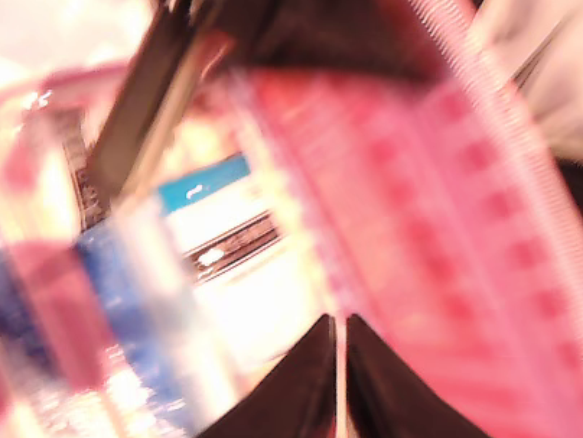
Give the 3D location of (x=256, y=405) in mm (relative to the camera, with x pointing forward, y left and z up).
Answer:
(94, 5, -26)

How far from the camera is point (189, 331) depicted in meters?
0.333

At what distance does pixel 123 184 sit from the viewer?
178 mm

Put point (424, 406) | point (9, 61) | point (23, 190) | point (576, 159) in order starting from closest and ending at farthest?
1. point (424, 406)
2. point (23, 190)
3. point (9, 61)
4. point (576, 159)

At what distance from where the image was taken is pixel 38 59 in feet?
1.333

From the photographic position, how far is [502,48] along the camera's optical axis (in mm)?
483

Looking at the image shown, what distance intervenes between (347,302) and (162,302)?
0.102 meters

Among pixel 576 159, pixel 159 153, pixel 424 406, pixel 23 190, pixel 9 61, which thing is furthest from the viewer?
pixel 576 159

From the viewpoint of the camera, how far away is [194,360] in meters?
0.335

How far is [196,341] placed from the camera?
1.098 ft

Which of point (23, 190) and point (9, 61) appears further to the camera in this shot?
point (9, 61)

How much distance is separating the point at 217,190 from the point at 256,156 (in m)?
0.030

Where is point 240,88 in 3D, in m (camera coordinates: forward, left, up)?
(0.360, 0.028, 0.072)

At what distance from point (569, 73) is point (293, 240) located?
0.828ft

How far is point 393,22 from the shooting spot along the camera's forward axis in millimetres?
215

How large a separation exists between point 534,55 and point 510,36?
0.077ft

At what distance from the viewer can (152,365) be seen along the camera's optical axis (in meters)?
0.328

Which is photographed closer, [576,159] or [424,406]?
[424,406]

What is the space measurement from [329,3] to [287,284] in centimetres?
18.4

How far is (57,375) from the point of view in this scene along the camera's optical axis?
1.023 ft

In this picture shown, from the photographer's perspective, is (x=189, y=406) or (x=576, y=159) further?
(x=576, y=159)

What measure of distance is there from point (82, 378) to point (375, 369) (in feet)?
0.798

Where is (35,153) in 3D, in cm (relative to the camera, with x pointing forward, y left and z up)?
(32.8, 12.5, 3.2)
